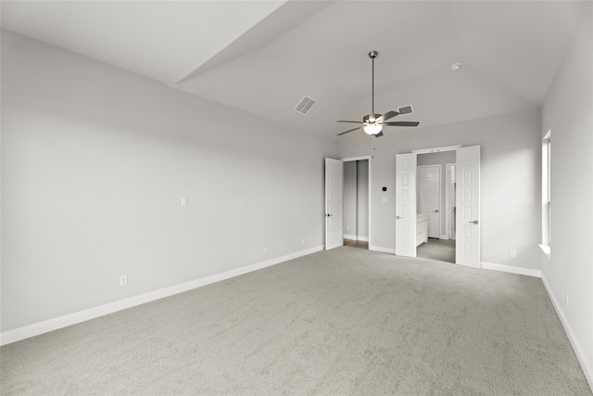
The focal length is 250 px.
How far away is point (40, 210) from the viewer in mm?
2592

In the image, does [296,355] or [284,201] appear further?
[284,201]

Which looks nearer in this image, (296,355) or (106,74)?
(296,355)

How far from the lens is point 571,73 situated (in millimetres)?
2469

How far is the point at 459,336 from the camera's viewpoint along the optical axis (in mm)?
2477

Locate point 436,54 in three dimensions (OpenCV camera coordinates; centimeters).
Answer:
(205, -210, 367)

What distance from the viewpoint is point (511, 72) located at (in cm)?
351

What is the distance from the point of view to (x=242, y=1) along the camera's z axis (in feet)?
7.06

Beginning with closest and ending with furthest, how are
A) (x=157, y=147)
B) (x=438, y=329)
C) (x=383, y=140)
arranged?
(x=438, y=329), (x=157, y=147), (x=383, y=140)

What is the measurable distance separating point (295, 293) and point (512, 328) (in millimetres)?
2470

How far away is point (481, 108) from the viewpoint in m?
4.67

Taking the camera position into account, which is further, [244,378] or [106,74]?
[106,74]

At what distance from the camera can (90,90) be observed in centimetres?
291

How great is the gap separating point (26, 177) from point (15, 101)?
743 mm

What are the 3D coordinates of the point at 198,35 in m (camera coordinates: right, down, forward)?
(-1.00, -1.66, 2.58)

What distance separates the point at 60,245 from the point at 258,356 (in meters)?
2.44

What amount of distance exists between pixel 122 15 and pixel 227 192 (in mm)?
2550

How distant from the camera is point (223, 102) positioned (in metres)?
4.20

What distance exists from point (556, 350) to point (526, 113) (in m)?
3.93

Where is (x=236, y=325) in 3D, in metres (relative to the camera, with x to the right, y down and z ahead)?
(-0.65, 1.38, 2.73)

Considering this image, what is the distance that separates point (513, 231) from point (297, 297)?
405 cm

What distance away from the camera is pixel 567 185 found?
257 cm

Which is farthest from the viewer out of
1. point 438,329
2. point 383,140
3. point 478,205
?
point 383,140
